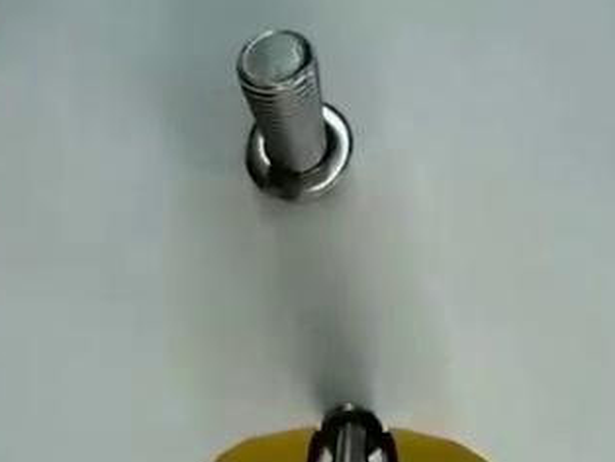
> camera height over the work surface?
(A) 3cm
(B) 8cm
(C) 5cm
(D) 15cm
(D)
